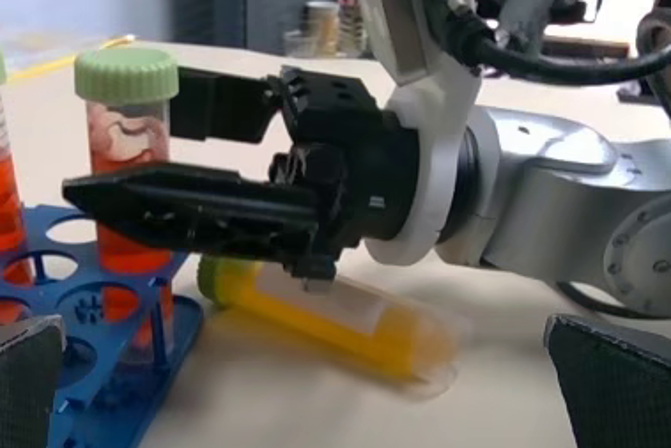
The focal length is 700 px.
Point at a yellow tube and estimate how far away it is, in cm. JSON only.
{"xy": [379, 330], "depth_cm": 27.1}
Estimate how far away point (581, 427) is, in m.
0.093
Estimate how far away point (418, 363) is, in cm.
26.9
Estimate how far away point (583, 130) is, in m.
0.267
